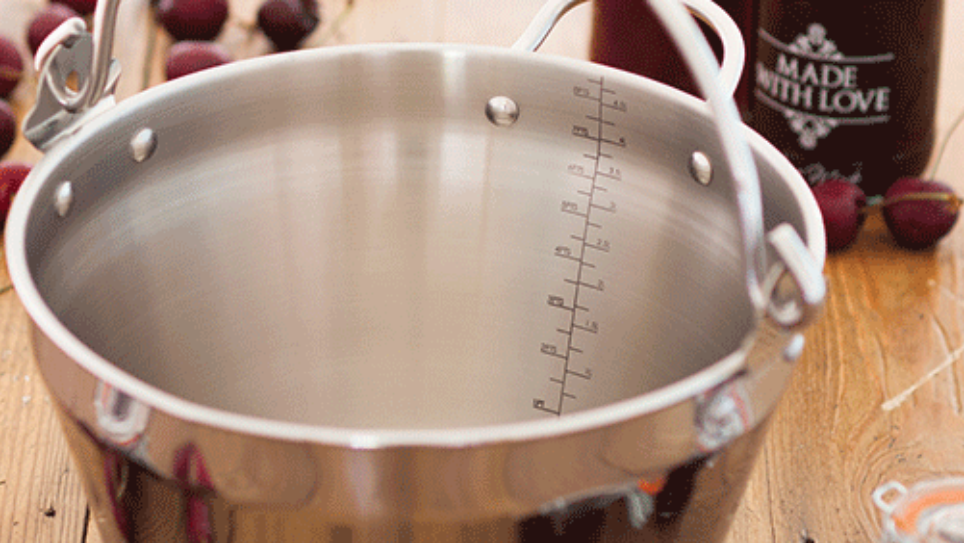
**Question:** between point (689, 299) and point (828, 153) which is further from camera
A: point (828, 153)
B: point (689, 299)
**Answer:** A

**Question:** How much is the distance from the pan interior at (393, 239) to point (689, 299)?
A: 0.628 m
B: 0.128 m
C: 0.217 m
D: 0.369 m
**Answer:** B

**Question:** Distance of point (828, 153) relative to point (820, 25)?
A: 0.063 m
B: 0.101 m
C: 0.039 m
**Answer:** A

